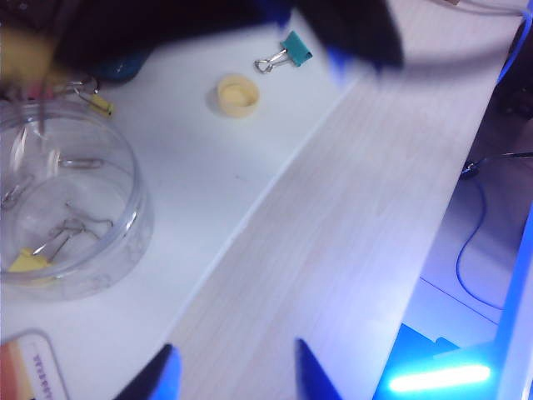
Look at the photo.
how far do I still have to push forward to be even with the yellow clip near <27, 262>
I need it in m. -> 0.115 metres
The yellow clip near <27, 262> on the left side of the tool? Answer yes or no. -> yes
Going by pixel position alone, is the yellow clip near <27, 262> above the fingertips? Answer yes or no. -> yes
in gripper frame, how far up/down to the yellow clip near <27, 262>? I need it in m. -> down by 0.063 metres
